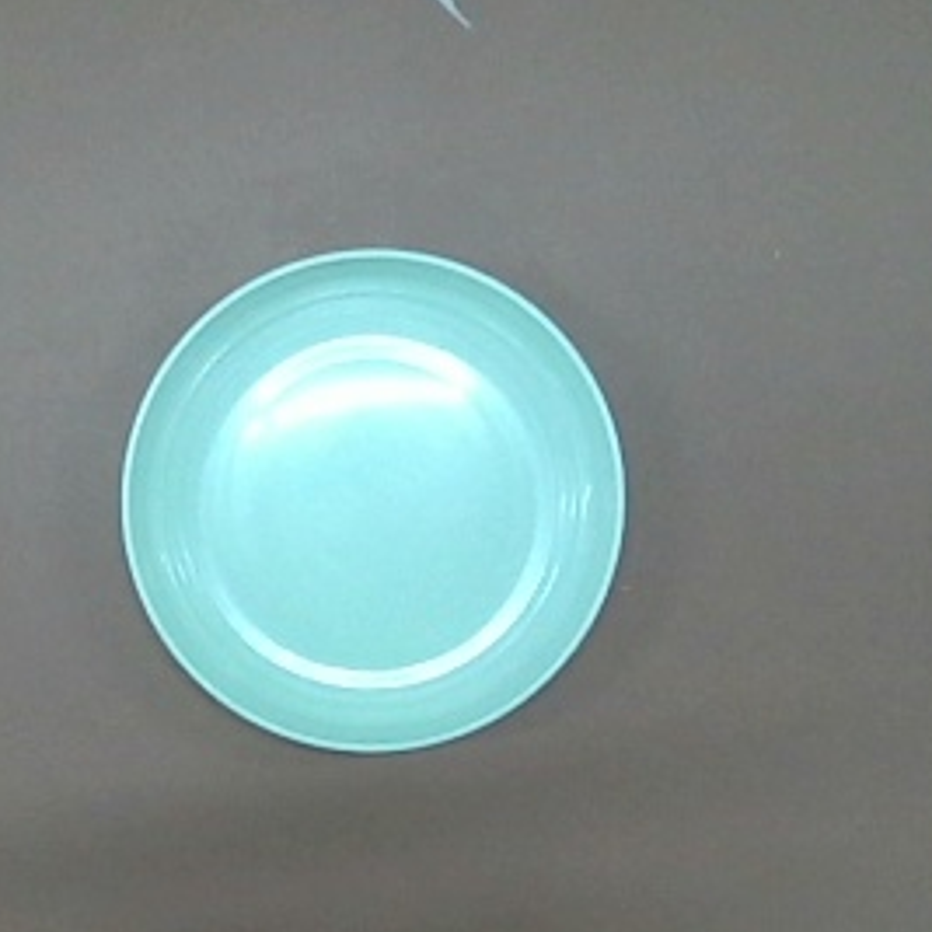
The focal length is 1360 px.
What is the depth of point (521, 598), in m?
0.549
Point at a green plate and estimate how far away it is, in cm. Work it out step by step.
Pixel: (371, 511)
Opposite edges: (123, 500), (626, 500)
Size in the image = 626 - 123 = 503 px
Physical size: about 19.8 cm
Depth = focal length * physical size / size in the image = 1360 * 19.8 / 503 = 53.5 cm
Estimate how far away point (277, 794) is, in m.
0.566
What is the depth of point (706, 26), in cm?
54.1
